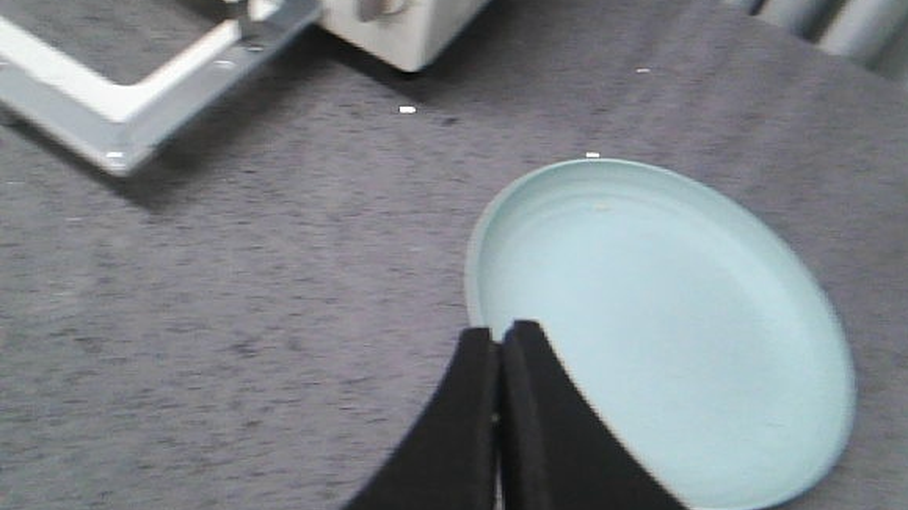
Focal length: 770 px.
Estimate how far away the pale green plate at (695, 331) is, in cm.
37.1
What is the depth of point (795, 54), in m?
0.643
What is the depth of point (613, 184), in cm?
45.3
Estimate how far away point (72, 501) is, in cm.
28.6
